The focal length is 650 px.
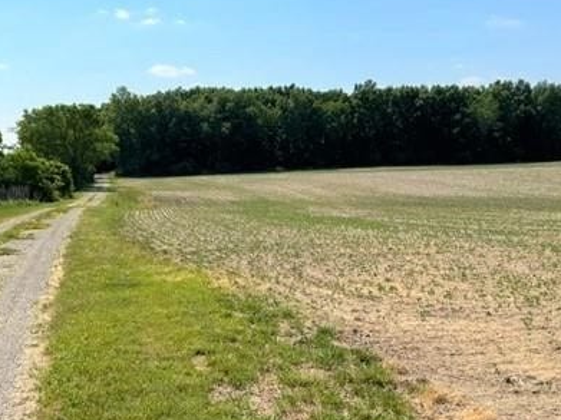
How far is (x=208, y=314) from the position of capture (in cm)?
952

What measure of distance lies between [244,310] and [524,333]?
159 inches

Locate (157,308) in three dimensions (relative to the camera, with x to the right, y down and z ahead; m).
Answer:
(-1.88, 1.51, 9.96)

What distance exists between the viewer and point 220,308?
993 cm

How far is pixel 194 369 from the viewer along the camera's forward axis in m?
6.97

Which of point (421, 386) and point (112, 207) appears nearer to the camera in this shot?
point (421, 386)

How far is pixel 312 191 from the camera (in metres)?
54.6

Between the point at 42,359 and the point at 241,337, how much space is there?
2.38m

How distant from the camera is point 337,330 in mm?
8901

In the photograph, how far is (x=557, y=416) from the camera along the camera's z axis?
18.6 feet

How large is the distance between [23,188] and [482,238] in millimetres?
39734

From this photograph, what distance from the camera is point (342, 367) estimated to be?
23.4ft

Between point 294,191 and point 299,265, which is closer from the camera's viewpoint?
point 299,265

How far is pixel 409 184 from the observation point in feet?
197

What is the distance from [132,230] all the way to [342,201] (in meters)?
20.9

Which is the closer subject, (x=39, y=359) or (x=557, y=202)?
(x=39, y=359)

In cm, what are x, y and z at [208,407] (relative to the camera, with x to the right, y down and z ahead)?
(-64, 176, 580)

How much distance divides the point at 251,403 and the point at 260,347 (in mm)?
1886

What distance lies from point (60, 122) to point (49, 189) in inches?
1085

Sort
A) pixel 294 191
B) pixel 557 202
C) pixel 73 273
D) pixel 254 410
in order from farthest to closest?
pixel 294 191, pixel 557 202, pixel 73 273, pixel 254 410

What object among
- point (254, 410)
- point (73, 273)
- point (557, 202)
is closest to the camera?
point (254, 410)

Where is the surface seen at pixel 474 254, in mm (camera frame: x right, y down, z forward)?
(4848, 1115, 16248)

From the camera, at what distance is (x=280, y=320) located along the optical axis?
9.45m
